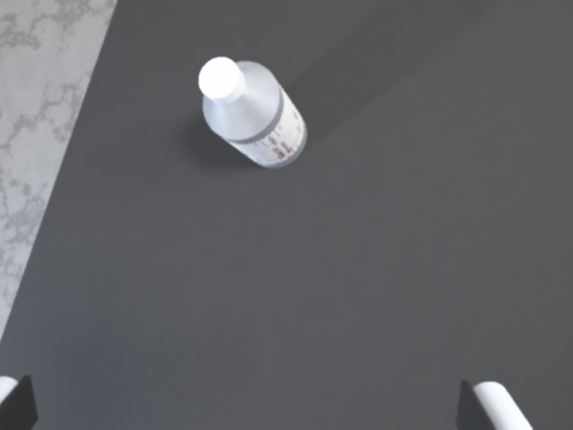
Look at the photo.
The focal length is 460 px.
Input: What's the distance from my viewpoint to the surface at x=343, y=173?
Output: 44.5 cm
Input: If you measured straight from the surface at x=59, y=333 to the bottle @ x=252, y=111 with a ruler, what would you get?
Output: 34.0 cm
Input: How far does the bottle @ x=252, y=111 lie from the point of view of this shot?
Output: 35.1 cm
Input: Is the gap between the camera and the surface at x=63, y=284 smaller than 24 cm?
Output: nope
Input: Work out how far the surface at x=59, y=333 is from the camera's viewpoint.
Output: 50.3 cm
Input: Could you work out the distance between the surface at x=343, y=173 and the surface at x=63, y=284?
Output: 32.8 cm
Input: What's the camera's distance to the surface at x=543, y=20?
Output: 41.6 cm
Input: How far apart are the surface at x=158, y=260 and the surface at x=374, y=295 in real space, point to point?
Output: 22.4 cm
